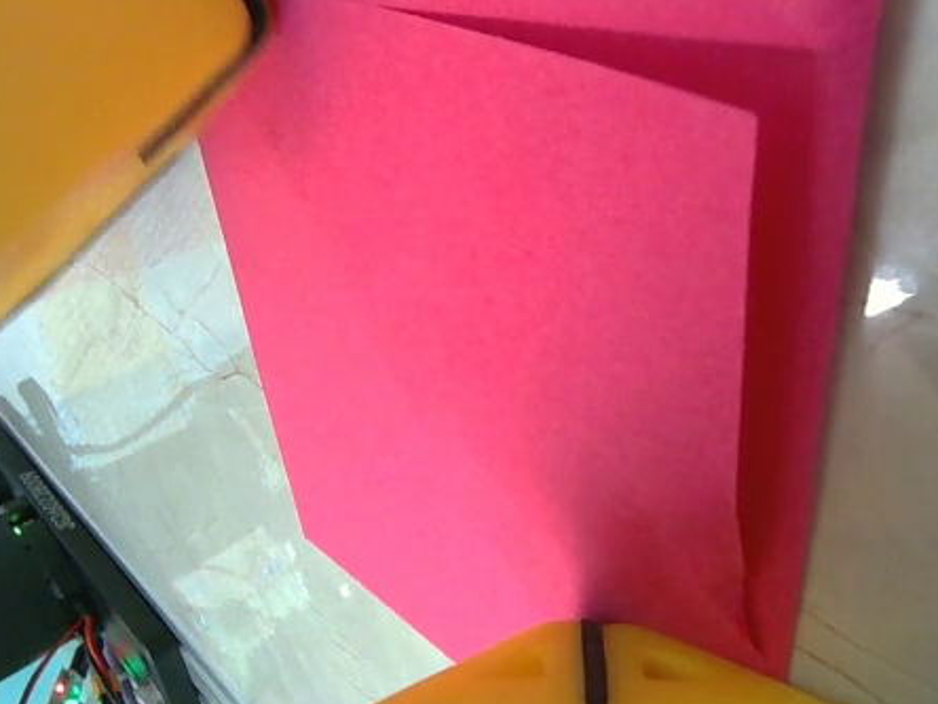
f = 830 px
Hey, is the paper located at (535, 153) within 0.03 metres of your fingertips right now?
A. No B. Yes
A
